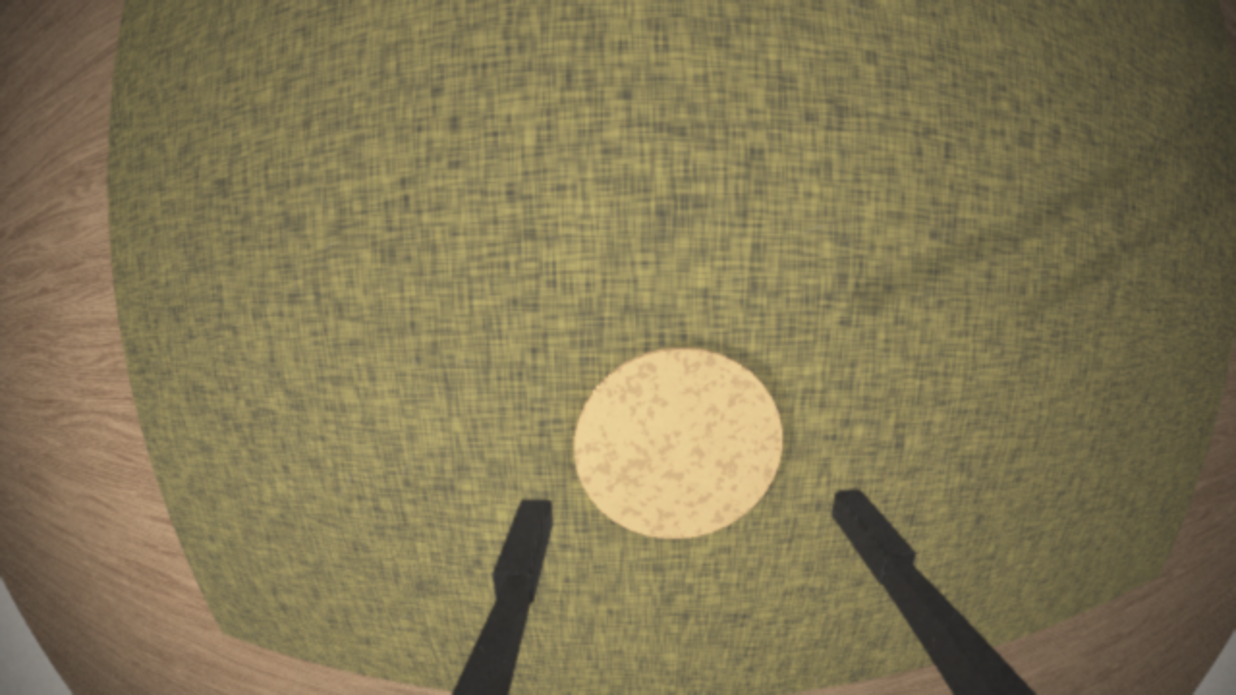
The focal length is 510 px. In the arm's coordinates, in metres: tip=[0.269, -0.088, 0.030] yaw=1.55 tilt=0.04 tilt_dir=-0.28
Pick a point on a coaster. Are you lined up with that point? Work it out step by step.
Coaster: pixel (678, 443)
Going straight down, the gripper lands at: (678, 424)
Error right in the picture ≈ 0.000 m
Error up in the picture ≈ -0.008 m
Picture right, in the arm's axes = (cos(yaw), sin(yaw)) = (cos(1.55), sin(1.55)) = (0.021, 1.000)
Picture up, in the arm's axes = (-sin(yaw), cos(yaw)) = (-1.000, 0.021)
Move = error right × picture right + error up × picture up = 0.000 × (0.021, 1.000) + (-0.008) × (-1.000, 0.021) = (0.008, 0.000) m
Goal = tip + move = (0.269, -0.088) + (0.008, 0.000) = (0.277, -0.088) m
Length of the move = √(0.008² + 0.000²) = 0.008 m
Lined up (within 0.02 m)? 0.008 < 0.02, so yes
